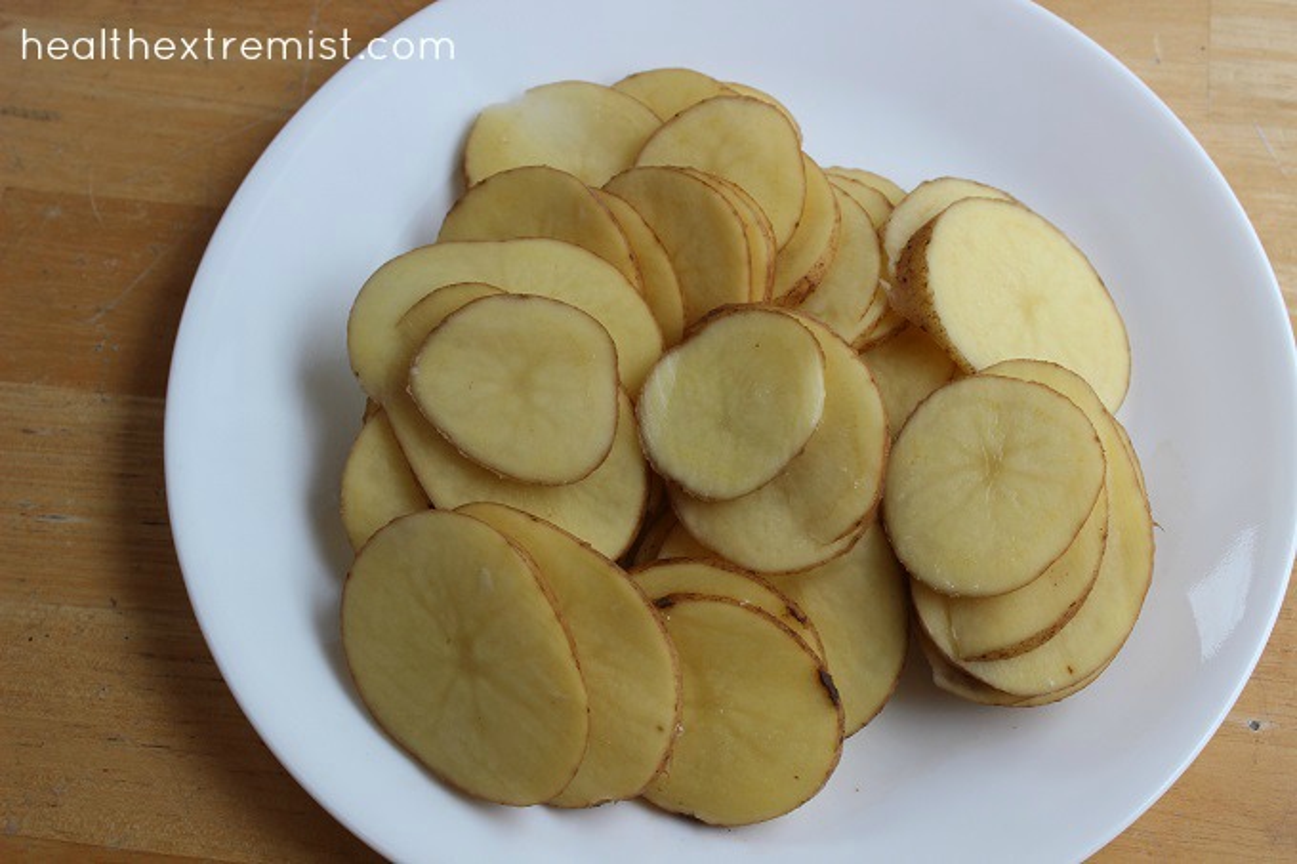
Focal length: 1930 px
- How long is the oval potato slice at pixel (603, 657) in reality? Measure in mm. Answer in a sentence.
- Lengthwise, the oval potato slice at pixel (603, 657) comes in at around 65 mm.
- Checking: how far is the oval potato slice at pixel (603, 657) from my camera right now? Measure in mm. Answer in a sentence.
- The z-distance from the camera to the oval potato slice at pixel (603, 657) is 435 mm.
